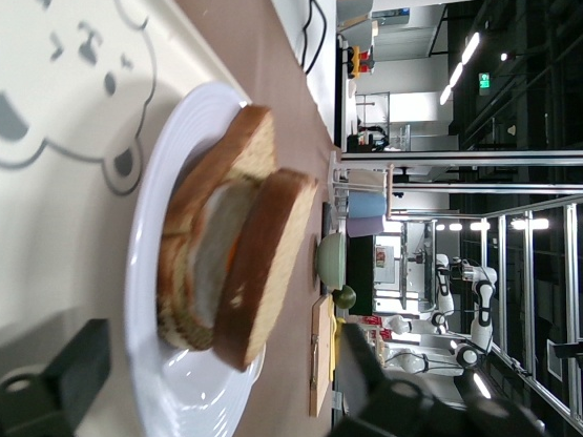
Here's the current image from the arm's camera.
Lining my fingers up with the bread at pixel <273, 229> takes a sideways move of 0.02 m to the right.
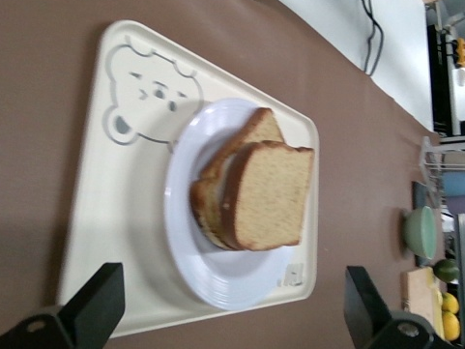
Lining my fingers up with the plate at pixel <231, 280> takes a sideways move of 0.02 m to the left.
